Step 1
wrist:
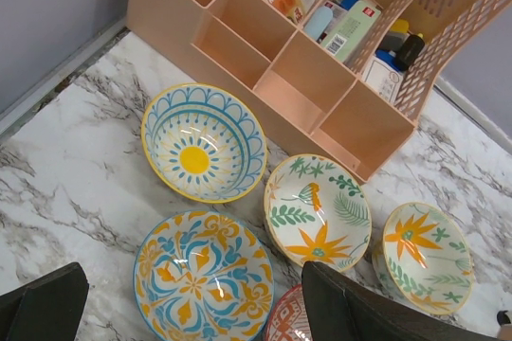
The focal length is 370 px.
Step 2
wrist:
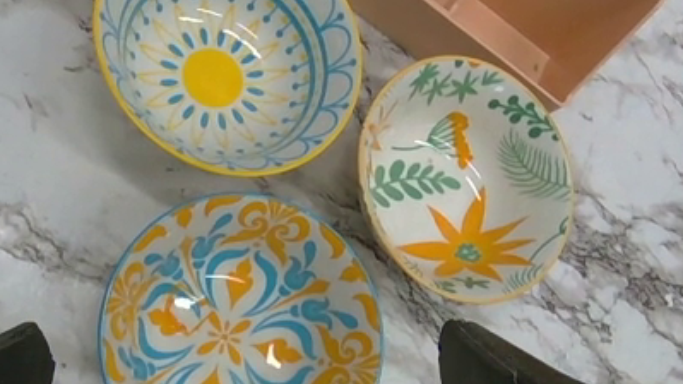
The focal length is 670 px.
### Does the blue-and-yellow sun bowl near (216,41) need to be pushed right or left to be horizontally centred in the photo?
Right.

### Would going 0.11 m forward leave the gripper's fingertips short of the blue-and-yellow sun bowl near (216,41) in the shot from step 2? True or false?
True.

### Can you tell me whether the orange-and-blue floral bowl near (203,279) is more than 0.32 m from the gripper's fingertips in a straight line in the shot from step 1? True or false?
False.

